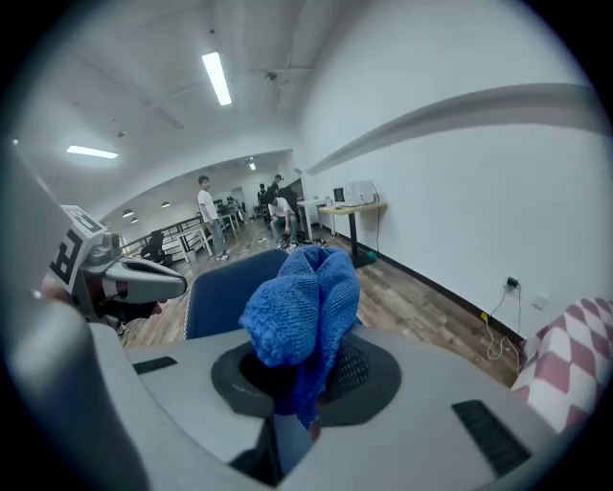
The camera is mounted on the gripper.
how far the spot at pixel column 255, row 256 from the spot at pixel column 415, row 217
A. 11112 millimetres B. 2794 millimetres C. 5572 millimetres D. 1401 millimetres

D

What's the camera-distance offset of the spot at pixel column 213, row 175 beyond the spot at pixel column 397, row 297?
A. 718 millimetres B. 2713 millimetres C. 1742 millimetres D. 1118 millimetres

B

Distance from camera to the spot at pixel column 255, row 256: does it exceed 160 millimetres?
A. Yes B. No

A

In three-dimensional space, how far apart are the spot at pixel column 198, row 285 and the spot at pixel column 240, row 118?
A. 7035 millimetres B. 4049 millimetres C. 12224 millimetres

B

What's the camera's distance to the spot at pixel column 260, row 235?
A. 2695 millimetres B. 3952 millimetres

B

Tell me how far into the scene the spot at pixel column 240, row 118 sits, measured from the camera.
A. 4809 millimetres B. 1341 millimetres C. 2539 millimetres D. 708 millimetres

C

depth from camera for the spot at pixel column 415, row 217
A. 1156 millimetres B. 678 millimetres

A

